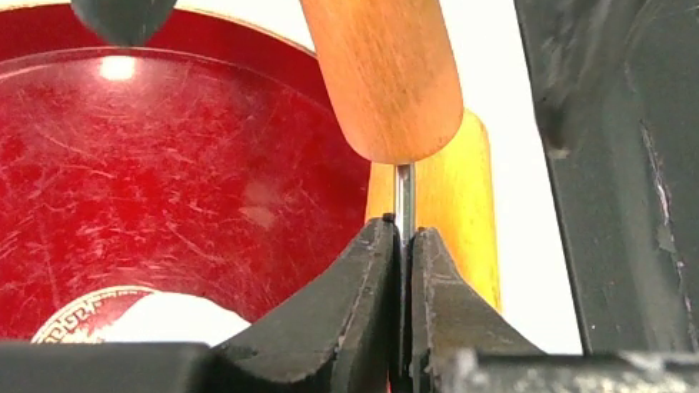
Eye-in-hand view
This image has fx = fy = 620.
Question: Which word wrongly describes where the black base rail seen at [666, 187] is relative to the thin metal blade seen at [402, 190], left or right?
Answer: left

Question: Passing an item from the spot of the black base rail seen at [666, 187] to the spot of the thin metal blade seen at [402, 190], which image direction does it move: left or right?
Answer: left

Question: Trimming one side off the image so that the red tray seen at [37, 187] stays in, which side goes, the left or right?
Answer: right

Question: If the camera wanted to lean toward the red tray seen at [37, 187], which way would it lean, right or left?
Answer: left

Question: If the camera faces along -z, as in OpenGL, which would have the smaller z coordinate, the black base rail seen at [666, 187] or the thin metal blade seen at [402, 190]?
Answer: the black base rail

